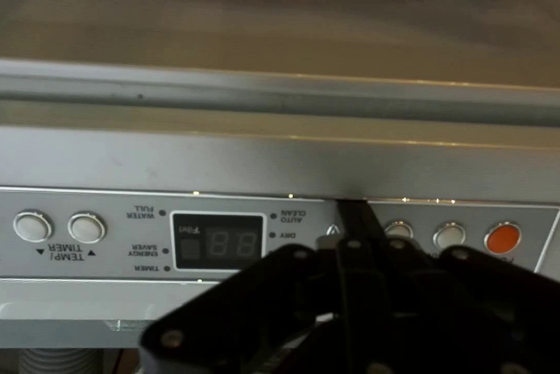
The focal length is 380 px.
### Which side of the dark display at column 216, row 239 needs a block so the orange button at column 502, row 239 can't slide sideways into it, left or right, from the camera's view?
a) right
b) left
a) right

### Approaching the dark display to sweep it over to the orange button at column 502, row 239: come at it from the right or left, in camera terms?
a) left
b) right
a) left

